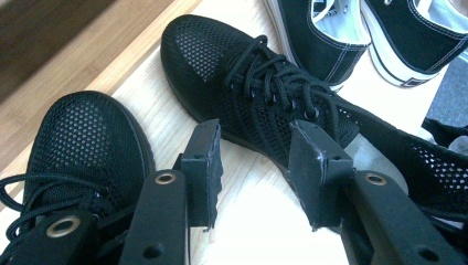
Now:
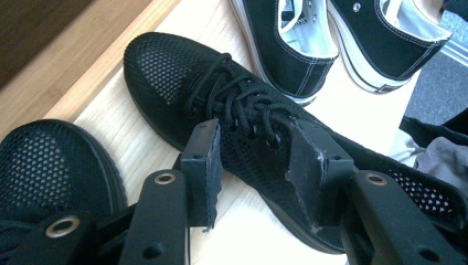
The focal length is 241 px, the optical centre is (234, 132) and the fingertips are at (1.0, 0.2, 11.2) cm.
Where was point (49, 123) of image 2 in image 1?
[92, 93]
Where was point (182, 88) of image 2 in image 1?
[220, 67]
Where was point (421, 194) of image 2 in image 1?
[452, 175]
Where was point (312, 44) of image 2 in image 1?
[342, 36]
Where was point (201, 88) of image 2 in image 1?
[239, 67]
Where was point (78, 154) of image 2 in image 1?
[118, 123]
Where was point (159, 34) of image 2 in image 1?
[197, 17]
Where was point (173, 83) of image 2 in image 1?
[211, 62]
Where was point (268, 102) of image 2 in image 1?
[304, 81]
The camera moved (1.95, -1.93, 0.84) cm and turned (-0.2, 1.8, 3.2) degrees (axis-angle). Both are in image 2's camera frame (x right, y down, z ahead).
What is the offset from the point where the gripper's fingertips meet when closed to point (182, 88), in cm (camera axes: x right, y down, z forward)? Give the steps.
Match in image 1: (220, 67)
Lens distortion: small
Without the rotation = (220, 67) rotated by (0.2, -1.8, -3.2) degrees = (209, 67)
Disparity in x = 209 - 182 = 27 px
Pixels from centre = 209 - 234 = -25 px
Depth = (focal length * move right - pixels from centre * move ahead) / disparity = (241 * 1.95 - (-25) * 0.84) / 27 = (469.95 - (-21)) / 27 = 490.95 / 27 = 18.2 cm
Right of the camera = (x - centre x) * depth / focal length = (182 - 234) * 18.2 / 241 = -3.9 cm
Down from the camera = (y - centre y) * depth / focal length = (88 - 132) * 18.2 / 241 = -3.3 cm
Offset = (right, down, depth) - fingertips = (-3.9, -3.3, 18.2) - (1.0, 0.2, 11.2) = (-4.9, -3.5, 7.0) cm
Is that point where the fingertips would close? no
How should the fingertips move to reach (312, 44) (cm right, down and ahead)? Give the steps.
Match in image 1: (342, 36)
Lens distortion: small
Without the rotation = (342, 36) rotated by (0.2, -1.8, -3.2) degrees = (328, 31)
Disparity in x = 328 - 312 = 16 px
Pixels from centre = 328 - 234 = 94 px
Depth = (focal length * move right - pixels from centre * move ahead) / disparity = (241 * 1.95 - 94 * 0.84) / 16 = (469.95 - 78.96) / 16 = 390.99 / 16 = 24.4 cm
Right of the camera = (x - centre x) * depth / focal length = (312 - 234) * 24.4 / 241 = 7.9 cm
Down from the camera = (y - centre y) * depth / focal length = (44 - 132) * 24.4 / 241 = -8.9 cm
Offset = (right, down, depth) - fingertips = (7.9, -8.9, 24.4) - (1.0, 0.2, 11.2) = (6.9, -9.1, 13.2) cm
Is that point where the fingertips would close? no
